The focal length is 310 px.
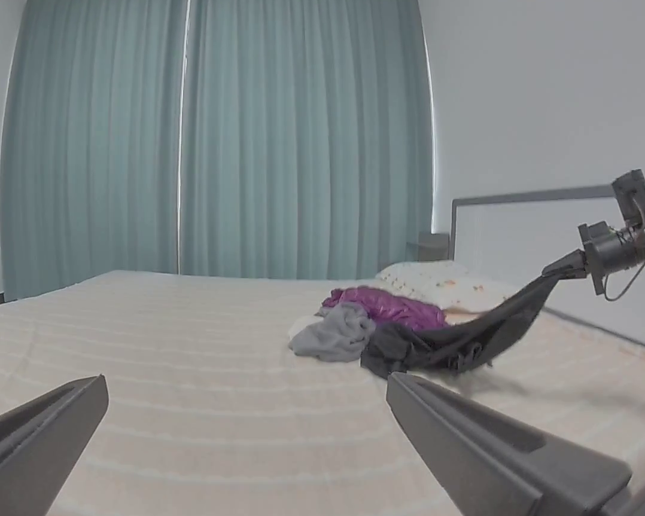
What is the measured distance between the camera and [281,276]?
6.563 ft

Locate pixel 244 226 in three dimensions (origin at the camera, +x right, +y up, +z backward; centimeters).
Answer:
(-49.3, 19.7, -192.4)

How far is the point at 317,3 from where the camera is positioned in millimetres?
1790

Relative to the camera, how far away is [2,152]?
1.541m

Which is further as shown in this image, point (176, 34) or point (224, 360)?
point (176, 34)

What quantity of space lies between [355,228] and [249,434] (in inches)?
66.54

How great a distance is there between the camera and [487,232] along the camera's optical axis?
1.460 m

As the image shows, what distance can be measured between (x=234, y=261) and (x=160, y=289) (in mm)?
740

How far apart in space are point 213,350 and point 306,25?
2.129 metres

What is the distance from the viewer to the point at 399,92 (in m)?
1.963

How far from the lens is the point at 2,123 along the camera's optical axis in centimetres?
148.0

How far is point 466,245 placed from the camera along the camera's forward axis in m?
1.638

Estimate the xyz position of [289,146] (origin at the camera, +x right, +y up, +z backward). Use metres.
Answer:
(-0.191, 0.711, -1.895)

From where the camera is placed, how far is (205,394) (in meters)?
0.529

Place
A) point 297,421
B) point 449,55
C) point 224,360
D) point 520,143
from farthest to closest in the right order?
point 449,55
point 520,143
point 224,360
point 297,421

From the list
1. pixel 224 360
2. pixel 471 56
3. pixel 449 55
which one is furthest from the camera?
pixel 449 55

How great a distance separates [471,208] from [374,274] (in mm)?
762

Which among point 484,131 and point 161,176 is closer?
point 484,131

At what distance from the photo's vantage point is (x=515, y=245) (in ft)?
4.174

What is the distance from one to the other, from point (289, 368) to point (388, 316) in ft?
1.073

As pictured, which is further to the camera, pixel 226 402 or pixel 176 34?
pixel 176 34

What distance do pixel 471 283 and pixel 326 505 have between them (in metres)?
1.050

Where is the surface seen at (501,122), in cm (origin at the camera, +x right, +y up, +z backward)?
(87.2, 60.8, -133.0)
